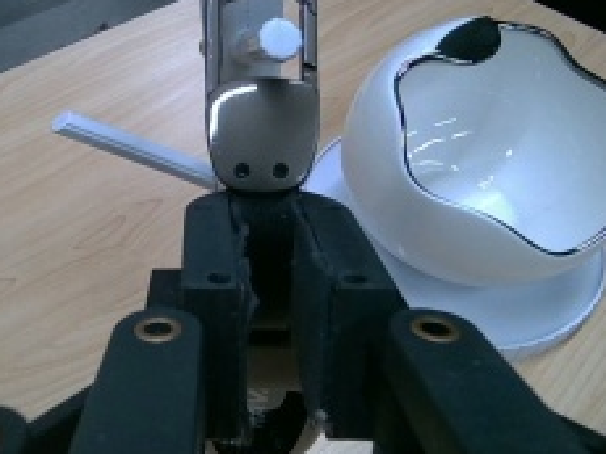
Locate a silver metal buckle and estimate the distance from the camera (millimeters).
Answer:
(258,129), 109 millimeters

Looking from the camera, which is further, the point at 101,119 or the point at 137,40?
the point at 137,40

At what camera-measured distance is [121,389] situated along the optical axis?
0.197 ft

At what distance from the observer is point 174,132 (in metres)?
0.38

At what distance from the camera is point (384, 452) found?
7.9cm

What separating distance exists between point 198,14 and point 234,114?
407mm

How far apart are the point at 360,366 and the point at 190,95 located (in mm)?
356

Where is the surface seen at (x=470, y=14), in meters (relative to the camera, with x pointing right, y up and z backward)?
(0.140, 0.181, -0.507)

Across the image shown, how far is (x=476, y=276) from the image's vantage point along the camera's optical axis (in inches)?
10.86

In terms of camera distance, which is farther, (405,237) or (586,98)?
(586,98)

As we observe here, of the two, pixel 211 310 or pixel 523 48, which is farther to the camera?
pixel 523 48

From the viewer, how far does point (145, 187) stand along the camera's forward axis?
349 mm

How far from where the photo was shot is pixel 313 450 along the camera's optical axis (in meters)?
0.26

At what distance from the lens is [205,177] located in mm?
175

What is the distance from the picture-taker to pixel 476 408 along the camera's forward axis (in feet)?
0.21

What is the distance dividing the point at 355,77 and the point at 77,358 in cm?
28.8

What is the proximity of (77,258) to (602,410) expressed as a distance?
27.4 centimetres

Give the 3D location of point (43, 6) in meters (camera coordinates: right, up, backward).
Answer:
(-0.704, 0.603, -1.431)

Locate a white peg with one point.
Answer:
[279,38]
